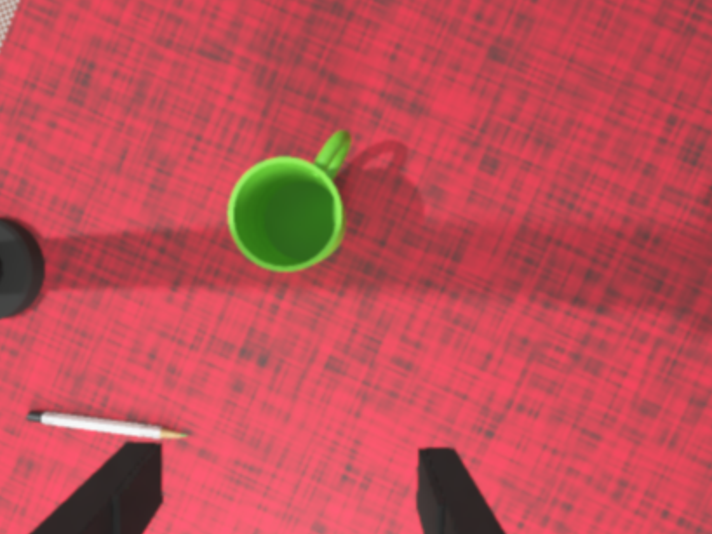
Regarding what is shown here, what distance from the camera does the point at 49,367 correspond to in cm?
41.7

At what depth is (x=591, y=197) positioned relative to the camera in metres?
0.406

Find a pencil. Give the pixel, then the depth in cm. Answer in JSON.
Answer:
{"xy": [101, 425], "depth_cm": 41.0}

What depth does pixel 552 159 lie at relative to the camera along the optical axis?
0.404 metres

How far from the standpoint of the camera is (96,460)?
1.381 feet

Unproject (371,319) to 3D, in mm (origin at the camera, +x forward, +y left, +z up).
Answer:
(413, -13, -44)

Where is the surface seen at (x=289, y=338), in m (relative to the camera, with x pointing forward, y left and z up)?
(0.414, 0.057, -0.061)

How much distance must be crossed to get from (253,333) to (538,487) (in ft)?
0.903

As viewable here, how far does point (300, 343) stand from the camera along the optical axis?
414mm

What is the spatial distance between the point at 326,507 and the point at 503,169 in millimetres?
325

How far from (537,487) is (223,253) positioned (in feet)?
1.090

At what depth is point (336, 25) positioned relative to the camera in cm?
39.9

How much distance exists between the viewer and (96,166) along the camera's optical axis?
407mm

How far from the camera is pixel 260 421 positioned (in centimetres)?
41.8

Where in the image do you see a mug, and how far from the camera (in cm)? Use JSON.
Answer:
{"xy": [291, 209], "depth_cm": 40.4}
